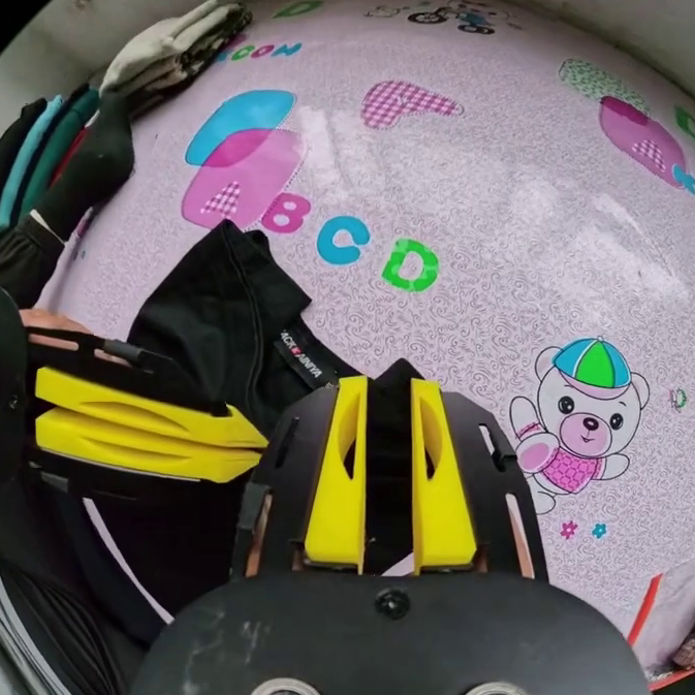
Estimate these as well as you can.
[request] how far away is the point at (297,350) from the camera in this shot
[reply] 0.236 m
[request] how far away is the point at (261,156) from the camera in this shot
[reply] 0.290 m
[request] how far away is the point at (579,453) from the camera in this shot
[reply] 0.178 m
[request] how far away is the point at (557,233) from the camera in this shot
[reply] 0.204 m
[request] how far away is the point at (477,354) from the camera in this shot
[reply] 0.212 m
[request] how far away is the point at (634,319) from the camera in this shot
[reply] 0.176 m
